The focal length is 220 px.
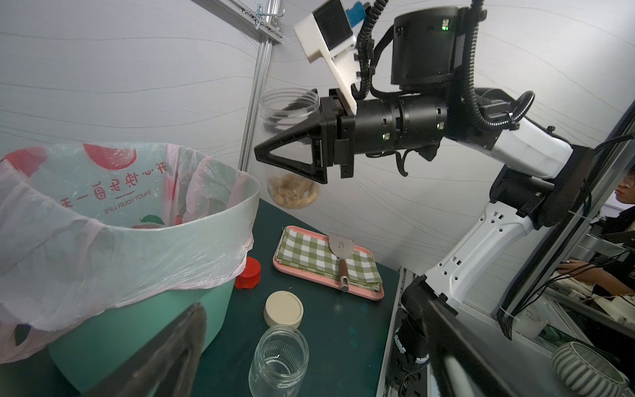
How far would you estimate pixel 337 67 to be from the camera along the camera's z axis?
7.29 inches

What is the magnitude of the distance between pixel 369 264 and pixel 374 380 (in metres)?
0.319

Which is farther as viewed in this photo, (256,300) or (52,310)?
(256,300)

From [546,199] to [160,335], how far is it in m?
0.470

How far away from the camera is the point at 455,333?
0.075 m

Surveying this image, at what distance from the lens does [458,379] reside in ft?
0.257

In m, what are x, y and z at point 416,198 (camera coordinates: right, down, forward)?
(0.323, 0.022, 0.699)

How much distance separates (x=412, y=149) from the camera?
232 millimetres

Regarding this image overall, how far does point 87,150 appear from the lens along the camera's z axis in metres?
0.281

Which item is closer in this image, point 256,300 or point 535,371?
point 256,300

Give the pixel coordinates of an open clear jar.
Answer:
[290,103]

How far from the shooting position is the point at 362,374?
0.397m

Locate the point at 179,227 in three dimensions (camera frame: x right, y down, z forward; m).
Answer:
(-0.117, 0.029, 0.195)

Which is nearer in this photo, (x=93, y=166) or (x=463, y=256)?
(x=93, y=166)

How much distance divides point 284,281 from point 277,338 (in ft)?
0.610

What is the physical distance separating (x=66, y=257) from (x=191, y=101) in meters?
0.616

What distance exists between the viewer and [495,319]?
0.643 m

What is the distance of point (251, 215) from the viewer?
0.962 feet
